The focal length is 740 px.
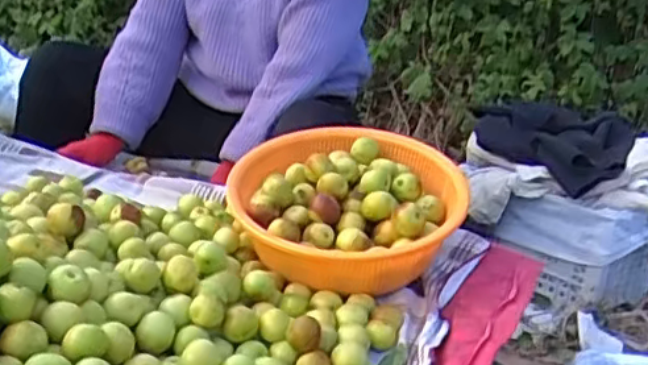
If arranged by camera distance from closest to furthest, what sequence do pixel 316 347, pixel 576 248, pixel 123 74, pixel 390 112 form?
pixel 316 347 < pixel 123 74 < pixel 576 248 < pixel 390 112

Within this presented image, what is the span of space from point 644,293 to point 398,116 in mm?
964

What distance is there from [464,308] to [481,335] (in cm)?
6.5

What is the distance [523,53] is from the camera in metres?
2.176

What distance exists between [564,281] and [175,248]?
3.424ft

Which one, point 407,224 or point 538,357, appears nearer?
point 407,224

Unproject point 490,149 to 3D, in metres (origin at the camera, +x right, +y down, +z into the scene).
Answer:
(0.382, -0.075, 1.693)

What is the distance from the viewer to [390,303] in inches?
30.02

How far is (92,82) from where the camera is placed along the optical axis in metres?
1.386

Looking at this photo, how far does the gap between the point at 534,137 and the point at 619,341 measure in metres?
0.482

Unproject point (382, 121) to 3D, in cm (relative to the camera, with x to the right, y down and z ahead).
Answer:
(18.4, -19.0, 233.4)

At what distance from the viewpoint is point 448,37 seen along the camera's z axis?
221.0cm

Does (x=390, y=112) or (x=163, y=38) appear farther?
(x=390, y=112)

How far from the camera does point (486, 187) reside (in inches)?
63.42

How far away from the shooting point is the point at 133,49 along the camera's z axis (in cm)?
133.0

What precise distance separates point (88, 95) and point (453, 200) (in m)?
0.807

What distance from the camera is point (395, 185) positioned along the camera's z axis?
0.852m

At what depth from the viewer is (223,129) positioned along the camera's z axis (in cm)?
137.5

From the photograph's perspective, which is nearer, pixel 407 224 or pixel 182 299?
pixel 182 299

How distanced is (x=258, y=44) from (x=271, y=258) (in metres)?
0.629

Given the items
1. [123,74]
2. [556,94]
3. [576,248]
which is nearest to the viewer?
[123,74]

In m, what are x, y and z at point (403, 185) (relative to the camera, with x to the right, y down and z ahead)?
(0.092, 0.003, 0.857)

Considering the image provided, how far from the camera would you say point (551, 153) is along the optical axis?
1588mm
